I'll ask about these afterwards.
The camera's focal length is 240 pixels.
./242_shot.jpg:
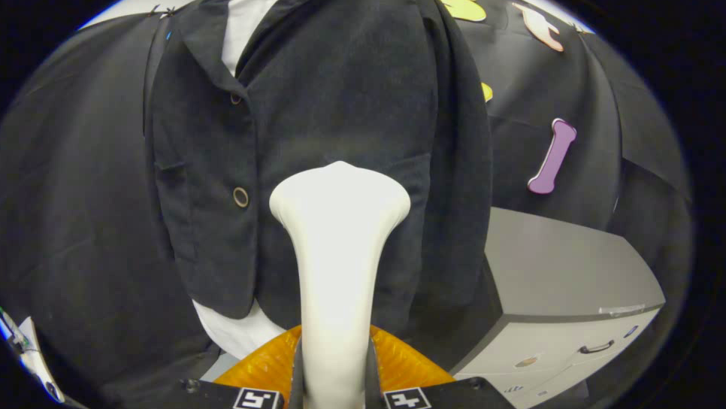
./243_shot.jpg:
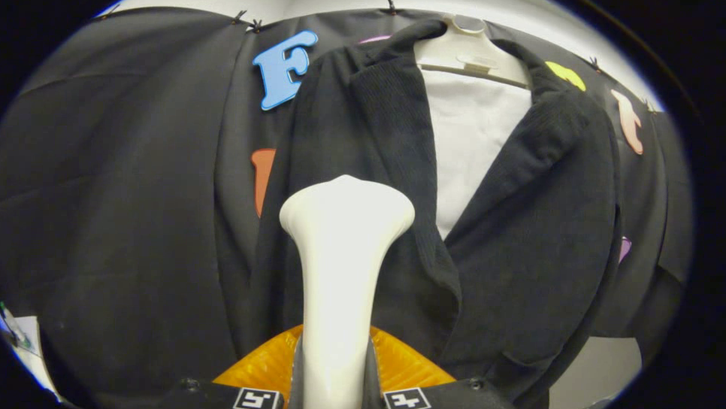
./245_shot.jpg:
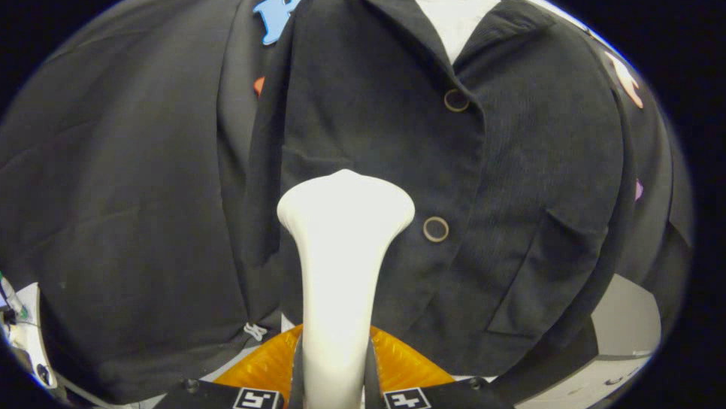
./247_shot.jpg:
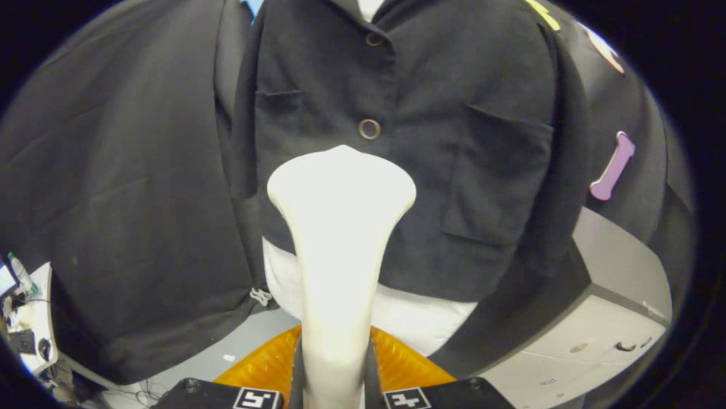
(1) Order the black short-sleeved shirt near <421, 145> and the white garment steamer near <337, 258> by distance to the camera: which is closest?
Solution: white garment steamer
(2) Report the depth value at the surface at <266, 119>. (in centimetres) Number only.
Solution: 25.0
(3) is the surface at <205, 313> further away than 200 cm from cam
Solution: no
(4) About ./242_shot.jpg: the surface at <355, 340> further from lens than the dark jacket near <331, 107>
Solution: no
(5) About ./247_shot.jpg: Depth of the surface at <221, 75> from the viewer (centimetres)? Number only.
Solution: 61.5
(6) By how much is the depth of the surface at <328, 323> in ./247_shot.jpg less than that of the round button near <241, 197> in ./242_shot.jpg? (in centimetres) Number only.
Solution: 12.5
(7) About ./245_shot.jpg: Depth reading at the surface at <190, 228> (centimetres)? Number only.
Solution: 63.7
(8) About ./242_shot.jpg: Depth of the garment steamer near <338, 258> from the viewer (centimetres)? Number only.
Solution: 12.5
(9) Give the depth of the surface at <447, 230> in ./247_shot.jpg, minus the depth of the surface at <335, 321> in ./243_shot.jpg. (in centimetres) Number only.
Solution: 12.0
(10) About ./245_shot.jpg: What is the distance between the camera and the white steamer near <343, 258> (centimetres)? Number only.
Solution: 12.4
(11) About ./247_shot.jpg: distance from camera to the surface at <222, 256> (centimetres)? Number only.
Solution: 88.5
